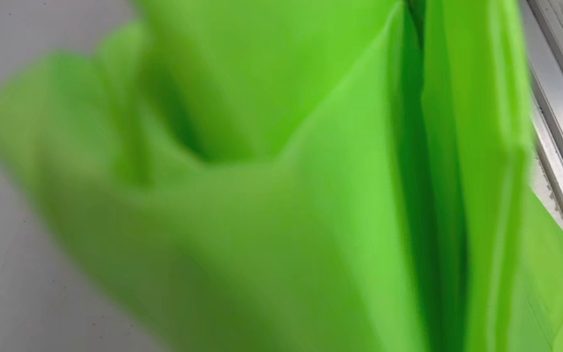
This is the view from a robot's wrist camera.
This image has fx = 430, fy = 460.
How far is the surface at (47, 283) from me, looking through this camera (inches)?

12.1 inches

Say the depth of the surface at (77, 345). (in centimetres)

28.8 centimetres

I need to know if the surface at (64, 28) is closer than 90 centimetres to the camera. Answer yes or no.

yes

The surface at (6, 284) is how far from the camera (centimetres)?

31.3 centimetres

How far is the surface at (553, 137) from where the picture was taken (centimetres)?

26.2 centimetres

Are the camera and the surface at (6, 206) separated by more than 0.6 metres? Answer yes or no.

no

